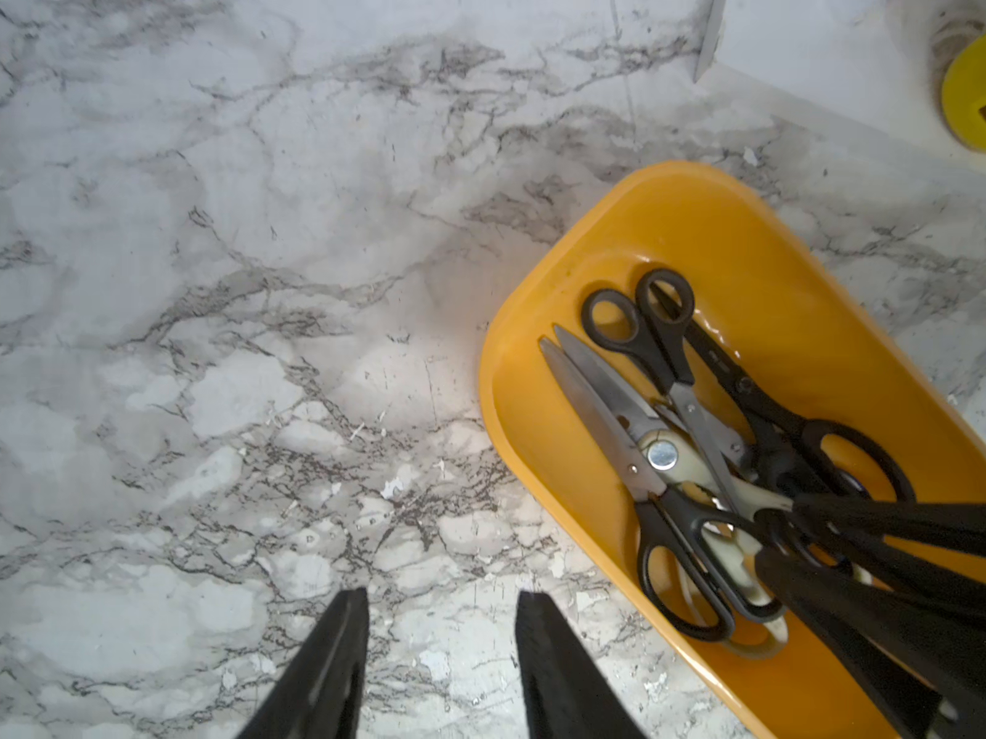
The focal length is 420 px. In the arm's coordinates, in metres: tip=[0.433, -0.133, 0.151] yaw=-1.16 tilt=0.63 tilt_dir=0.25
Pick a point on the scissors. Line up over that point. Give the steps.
Scissors: pixel (671, 516)
Spot straight below the gripper: (412, 514)
Offset right in the picture ≈ 0.134 m
Offset up in the picture ≈ 0.000 m
Picture right, in the arm's axes = (cos(yaw), sin(yaw)) = (cos(-1.16), sin(-1.16)) = (0.399, -0.917)
Picture up, in the arm's axes = (-sin(yaw), cos(yaw)) = (0.917, 0.399)
Move = offset right × picture right + offset up × picture up = 0.134 × (0.399, -0.917) + 0.000 × (0.917, 0.399) = (0.053, -0.123) m
Goal = tip + move = (0.433, -0.133) + (0.053, -0.123) = (0.486, -0.256) m
Length of the move = √(0.053² + (-0.123)²) = 0.134 m
Lined up already (within 0.02 m)? 0.134 ≥ 0.02, so no
